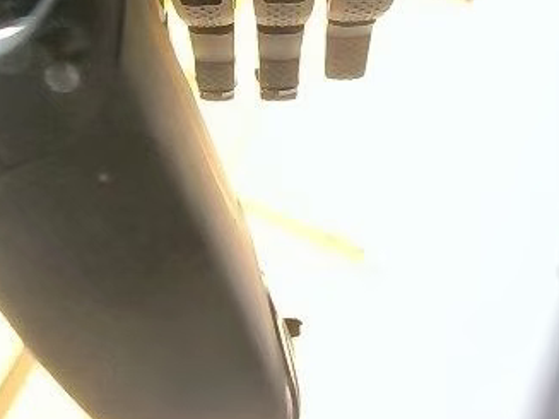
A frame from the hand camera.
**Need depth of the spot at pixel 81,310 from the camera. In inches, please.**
2.5

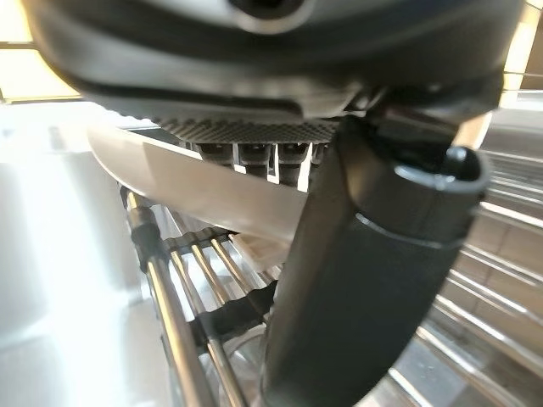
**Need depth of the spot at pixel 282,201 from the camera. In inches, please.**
3.6

